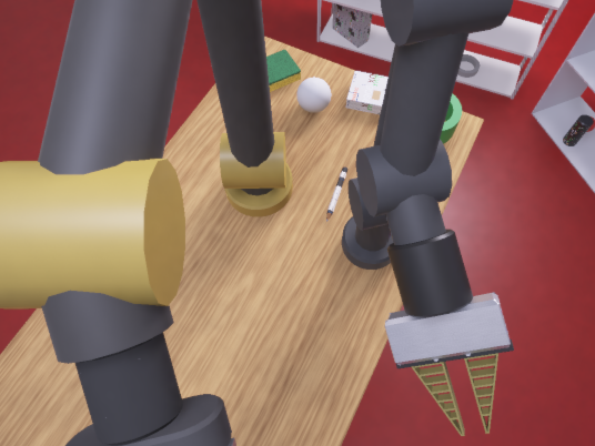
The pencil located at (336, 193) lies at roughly 862 millimetres from the camera.
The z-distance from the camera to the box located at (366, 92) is 944 millimetres.
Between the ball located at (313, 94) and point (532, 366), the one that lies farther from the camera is point (532, 366).
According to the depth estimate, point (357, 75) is 963 millimetres from the camera.
